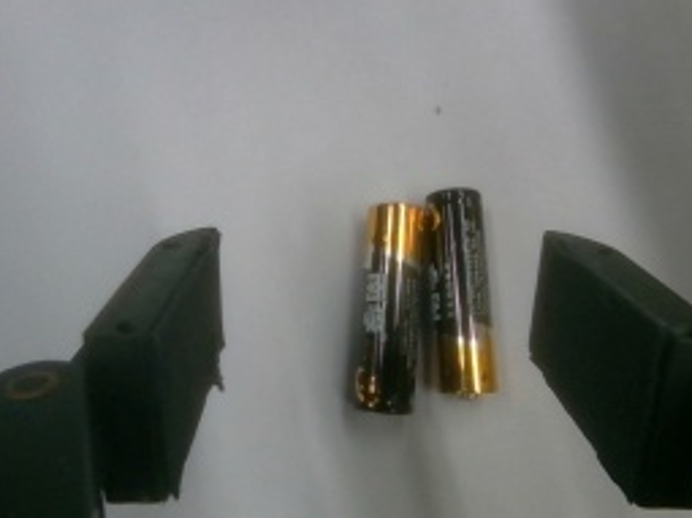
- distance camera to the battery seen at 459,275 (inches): 5.4
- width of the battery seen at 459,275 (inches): 0.5
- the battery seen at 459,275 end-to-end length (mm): 48
